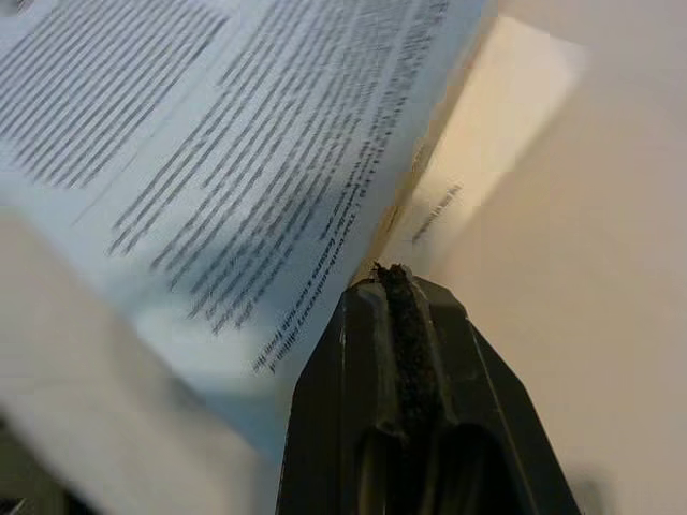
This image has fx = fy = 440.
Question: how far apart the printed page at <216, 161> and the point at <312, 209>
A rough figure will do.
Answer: Roughly 4 cm.

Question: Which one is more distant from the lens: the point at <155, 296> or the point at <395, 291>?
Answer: The point at <155, 296>.

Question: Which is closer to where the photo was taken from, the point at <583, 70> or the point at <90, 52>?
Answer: The point at <583, 70>.

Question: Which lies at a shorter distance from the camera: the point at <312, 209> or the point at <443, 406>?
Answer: The point at <443, 406>.

